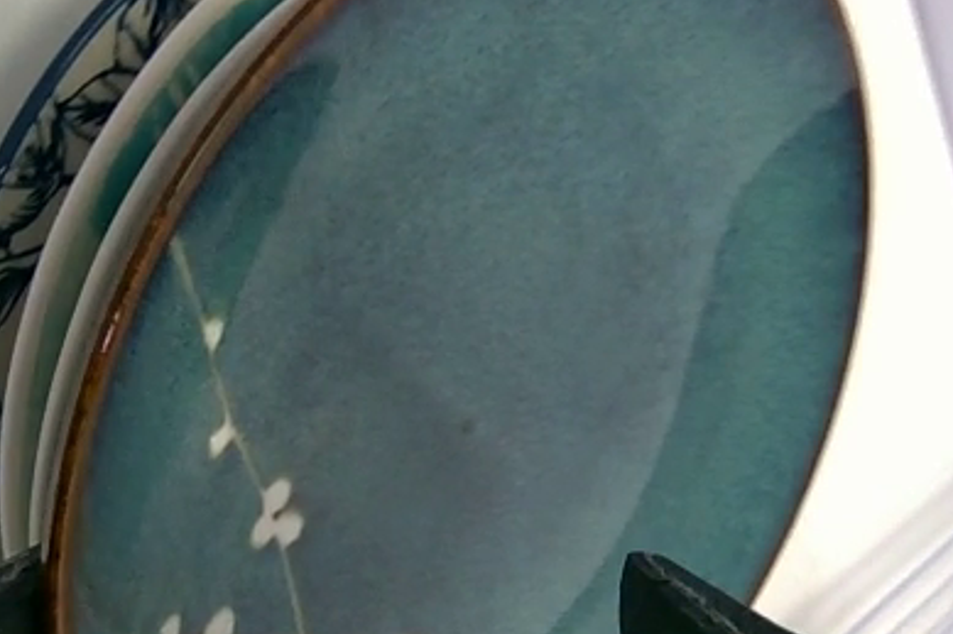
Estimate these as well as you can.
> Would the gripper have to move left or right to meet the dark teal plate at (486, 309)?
Right.
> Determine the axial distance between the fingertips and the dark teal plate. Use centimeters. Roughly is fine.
Something like 6 cm.
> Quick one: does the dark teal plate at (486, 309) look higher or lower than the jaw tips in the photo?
The dark teal plate at (486, 309) is higher in the photo.
